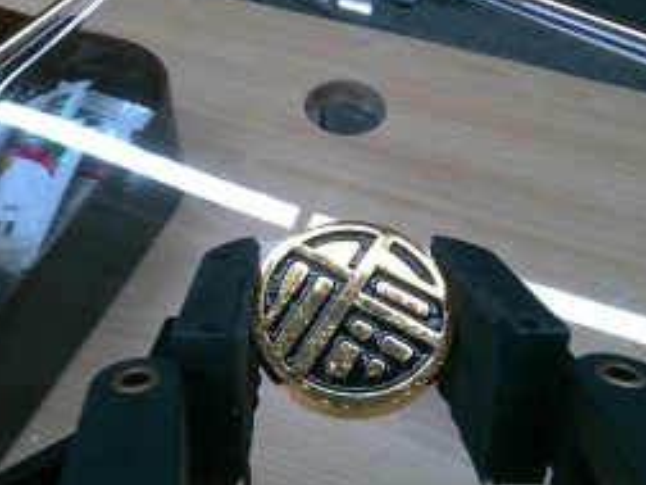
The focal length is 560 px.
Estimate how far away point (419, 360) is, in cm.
8.5
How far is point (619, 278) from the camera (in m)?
0.274
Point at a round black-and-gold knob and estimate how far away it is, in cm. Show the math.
Location: (352, 322)
Endpoints: (352, 224), (352, 416)
Size in the image = 416 - 224 = 192 px
Physical size ~ 3.2 cm
Depth = focal length * physical size / size in the image = 560 * 3.2 / 192 = 9.3 cm
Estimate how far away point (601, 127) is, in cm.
33.8
